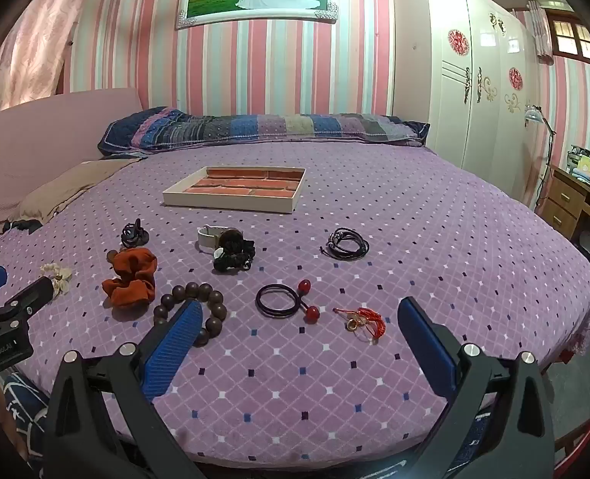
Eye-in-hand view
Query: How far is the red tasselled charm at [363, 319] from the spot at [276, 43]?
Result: Roughly 205.8 cm.
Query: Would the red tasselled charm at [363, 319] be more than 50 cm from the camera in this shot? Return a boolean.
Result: False
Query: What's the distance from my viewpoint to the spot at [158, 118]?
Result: Roughly 134.0 cm.
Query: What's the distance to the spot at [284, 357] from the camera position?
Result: Roughly 22.8 cm.
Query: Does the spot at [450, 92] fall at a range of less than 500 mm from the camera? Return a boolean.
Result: False
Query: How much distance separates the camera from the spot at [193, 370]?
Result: Roughly 20.8 cm.
